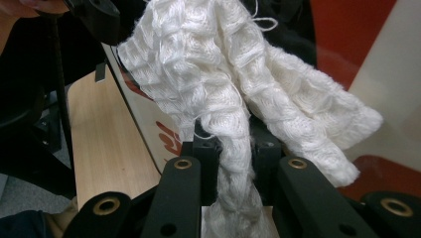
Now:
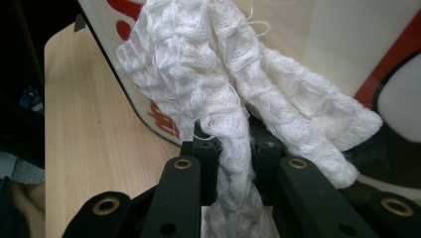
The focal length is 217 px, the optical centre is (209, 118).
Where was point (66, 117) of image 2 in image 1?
[93, 162]
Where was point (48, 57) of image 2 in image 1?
[71, 102]
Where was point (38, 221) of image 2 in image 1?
out of view
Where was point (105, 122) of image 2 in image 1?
[128, 170]
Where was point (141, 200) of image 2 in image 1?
on the gripper
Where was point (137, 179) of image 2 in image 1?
hidden
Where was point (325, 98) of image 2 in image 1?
moved
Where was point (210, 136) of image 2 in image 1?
moved
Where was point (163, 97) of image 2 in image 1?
moved
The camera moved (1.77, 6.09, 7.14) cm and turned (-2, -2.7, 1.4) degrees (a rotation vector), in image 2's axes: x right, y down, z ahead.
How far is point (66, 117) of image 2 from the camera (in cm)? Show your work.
In image 1: (93, 162)
Lens distortion: small
With the camera's turn undone = (93, 162) rotated by (2, 2.7, -1.4) degrees = (108, 156)
Disparity in x = 108 - 66 = 42 px
Pixels from centre = 108 - 209 = -101 px
Depth = (focal length · move right - pixels from centre · move ahead) / disparity = (217 · 1.77 - (-101) · 7.14) / 42 = (384.09 - (-721.14)) / 42 = 1105.23 / 42 = 26.3 cm
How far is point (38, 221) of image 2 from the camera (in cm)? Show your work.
In image 1: out of view, so can't triangulate
Depth by eye ≈ 22.0 cm
